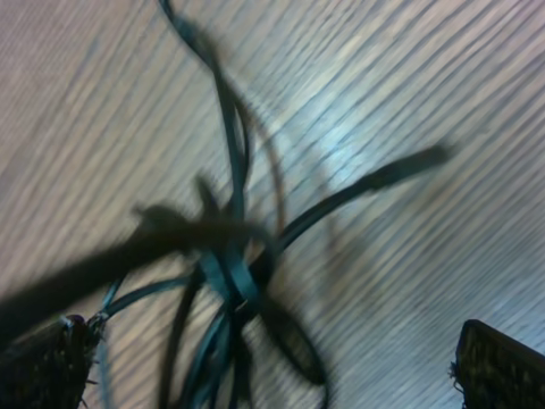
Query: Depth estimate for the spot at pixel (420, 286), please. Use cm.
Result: 17
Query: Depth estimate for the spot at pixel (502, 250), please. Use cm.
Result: 16
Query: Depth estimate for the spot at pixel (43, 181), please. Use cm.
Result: 23
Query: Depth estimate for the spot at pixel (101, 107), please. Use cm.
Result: 22
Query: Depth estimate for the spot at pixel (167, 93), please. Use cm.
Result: 21
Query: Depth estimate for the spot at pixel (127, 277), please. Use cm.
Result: 22
